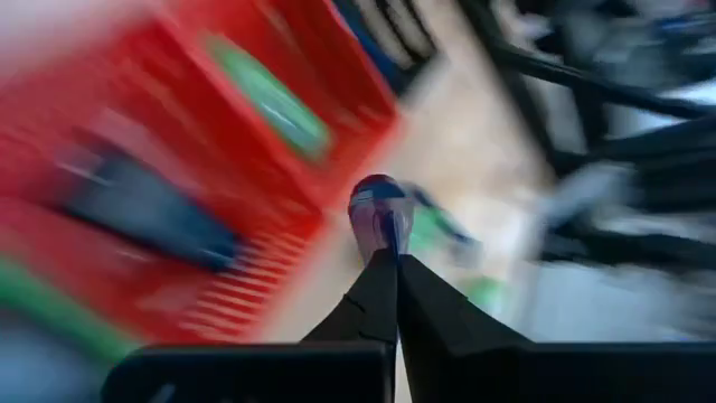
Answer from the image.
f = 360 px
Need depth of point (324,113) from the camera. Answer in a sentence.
Along the camera's viewing axis, point (324,113) is 0.309 m out.

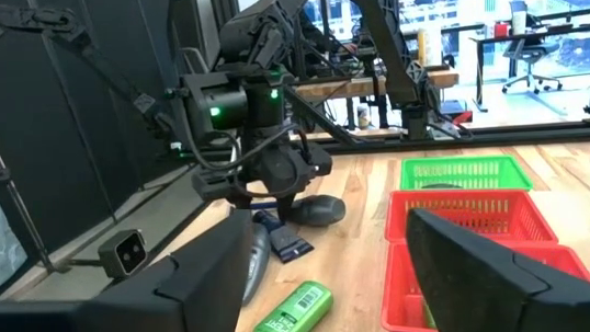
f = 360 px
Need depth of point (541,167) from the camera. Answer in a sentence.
Along the camera's viewing axis, point (541,167) is 0.579 m out.

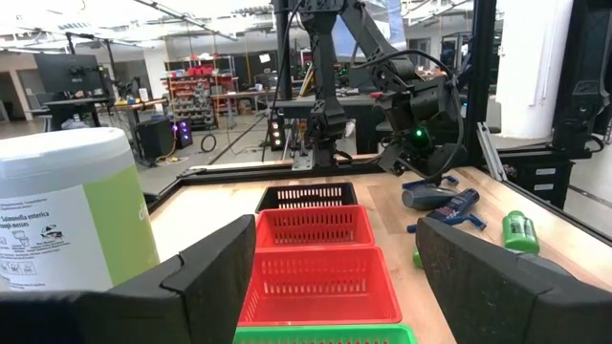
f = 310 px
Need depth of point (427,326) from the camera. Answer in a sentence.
Along the camera's viewing axis, point (427,326) is 0.342 m out.

